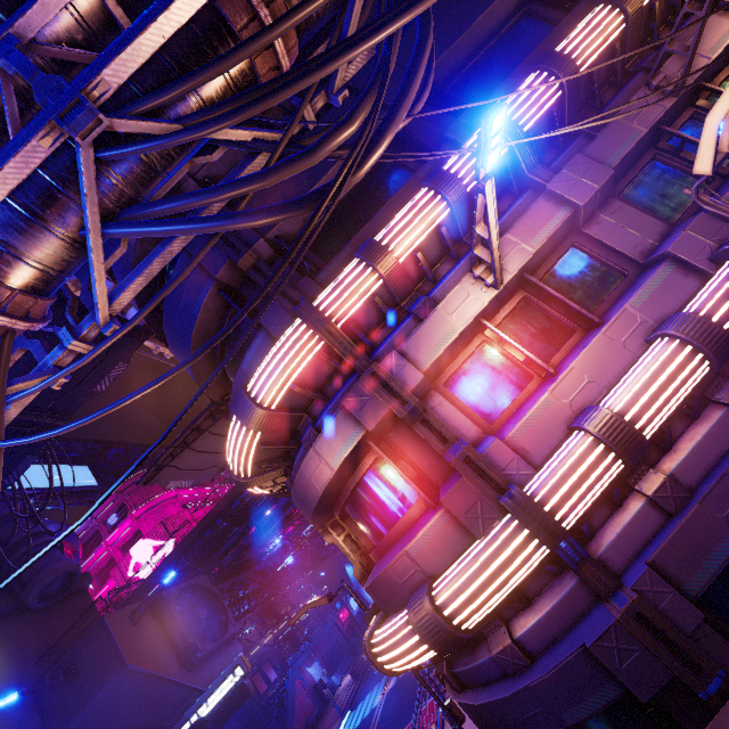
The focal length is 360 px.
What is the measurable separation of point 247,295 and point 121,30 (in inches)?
178

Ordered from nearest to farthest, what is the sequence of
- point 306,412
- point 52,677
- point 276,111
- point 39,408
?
point 276,111, point 306,412, point 39,408, point 52,677

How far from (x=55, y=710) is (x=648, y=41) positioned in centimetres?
3310

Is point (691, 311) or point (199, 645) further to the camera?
point (199, 645)

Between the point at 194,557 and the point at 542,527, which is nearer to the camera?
the point at 542,527

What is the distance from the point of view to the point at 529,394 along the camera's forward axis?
6410 millimetres

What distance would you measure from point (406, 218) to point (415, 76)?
8.72ft

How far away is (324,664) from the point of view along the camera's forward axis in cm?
3944

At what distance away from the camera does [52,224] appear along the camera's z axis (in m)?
4.49

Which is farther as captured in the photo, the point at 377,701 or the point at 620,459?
the point at 377,701

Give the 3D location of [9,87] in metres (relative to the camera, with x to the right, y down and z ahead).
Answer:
(-4.91, -3.84, 5.05)

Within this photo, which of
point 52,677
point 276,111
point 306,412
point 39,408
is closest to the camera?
point 276,111

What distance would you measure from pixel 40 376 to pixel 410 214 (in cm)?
640

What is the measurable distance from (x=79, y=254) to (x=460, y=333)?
19.2 feet

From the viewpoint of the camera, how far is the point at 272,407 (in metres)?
6.88

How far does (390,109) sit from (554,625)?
720 centimetres

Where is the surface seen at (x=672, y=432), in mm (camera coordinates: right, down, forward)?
(4814, 1059, 5695)

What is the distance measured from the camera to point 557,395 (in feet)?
19.0

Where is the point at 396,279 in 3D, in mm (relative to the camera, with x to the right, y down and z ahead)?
(607, -1586, 6812)

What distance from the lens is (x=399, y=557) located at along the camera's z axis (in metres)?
6.03

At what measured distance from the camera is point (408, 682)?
68.6ft

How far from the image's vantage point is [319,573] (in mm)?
64125

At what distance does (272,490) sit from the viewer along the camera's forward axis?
997 centimetres
